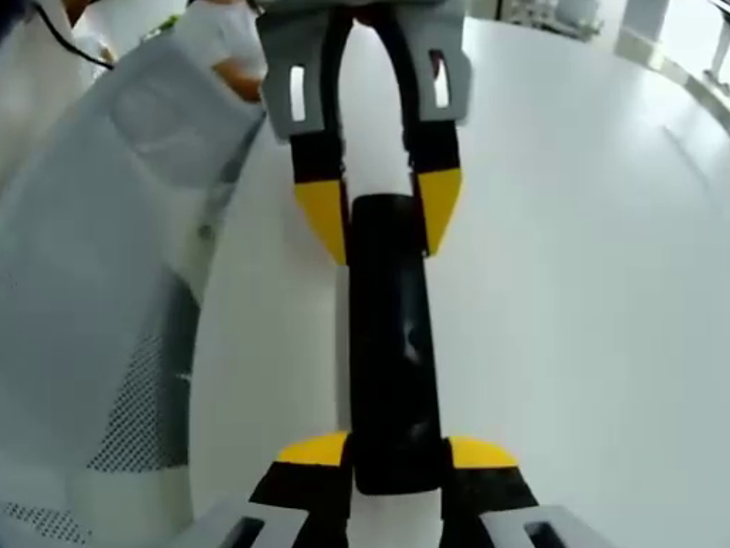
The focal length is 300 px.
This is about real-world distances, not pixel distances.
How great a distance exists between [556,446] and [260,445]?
15.6 cm

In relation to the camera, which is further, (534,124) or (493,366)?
(534,124)

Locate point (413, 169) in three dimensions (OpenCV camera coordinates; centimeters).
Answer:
(2.2, -4.9, 13.2)

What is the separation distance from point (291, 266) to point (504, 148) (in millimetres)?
199

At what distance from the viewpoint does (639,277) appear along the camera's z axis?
150 mm

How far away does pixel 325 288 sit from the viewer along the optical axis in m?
0.175

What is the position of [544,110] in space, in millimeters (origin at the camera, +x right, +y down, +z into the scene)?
(195, -190, 256)

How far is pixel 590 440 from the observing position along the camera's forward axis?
0.110 m

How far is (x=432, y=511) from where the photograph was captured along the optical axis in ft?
0.356

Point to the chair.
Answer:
(80, 308)

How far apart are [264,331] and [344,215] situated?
0.081 metres

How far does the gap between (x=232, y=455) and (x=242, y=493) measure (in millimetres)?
23

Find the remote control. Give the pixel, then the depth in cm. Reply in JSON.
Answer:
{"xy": [392, 351], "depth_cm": 12.3}

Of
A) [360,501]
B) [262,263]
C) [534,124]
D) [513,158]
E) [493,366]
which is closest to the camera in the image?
[360,501]

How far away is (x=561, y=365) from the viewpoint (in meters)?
0.134

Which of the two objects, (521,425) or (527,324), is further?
(527,324)

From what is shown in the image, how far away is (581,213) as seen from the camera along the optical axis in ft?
0.598

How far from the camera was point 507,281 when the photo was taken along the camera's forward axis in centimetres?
16.3

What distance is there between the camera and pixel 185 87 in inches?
8.01
